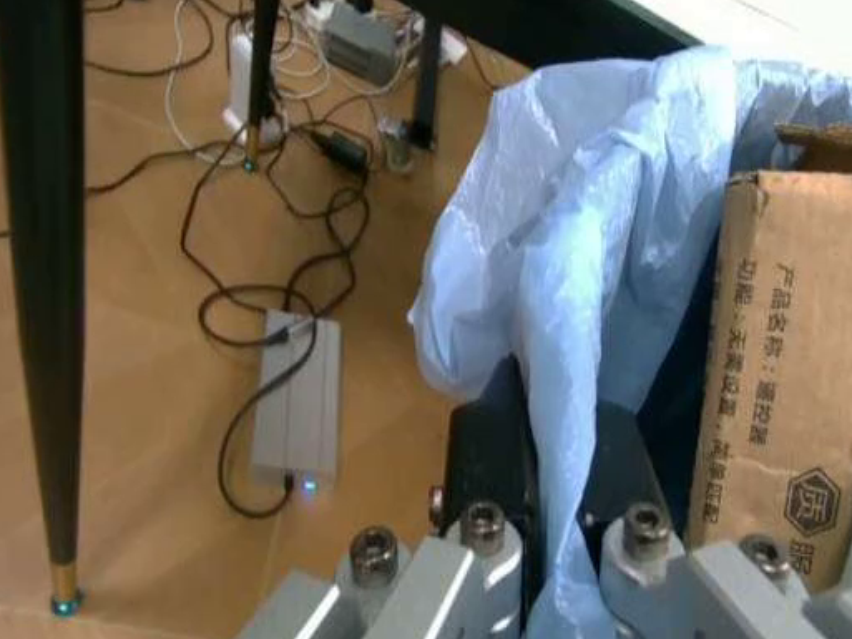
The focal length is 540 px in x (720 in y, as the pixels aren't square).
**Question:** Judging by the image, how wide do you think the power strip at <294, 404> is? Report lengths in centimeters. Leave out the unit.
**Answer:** 12.4

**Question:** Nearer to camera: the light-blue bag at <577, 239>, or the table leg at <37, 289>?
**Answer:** light-blue bag

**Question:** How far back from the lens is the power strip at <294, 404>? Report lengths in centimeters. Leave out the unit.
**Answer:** 91.1

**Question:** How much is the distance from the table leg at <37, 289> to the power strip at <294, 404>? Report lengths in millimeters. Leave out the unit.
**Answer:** 494

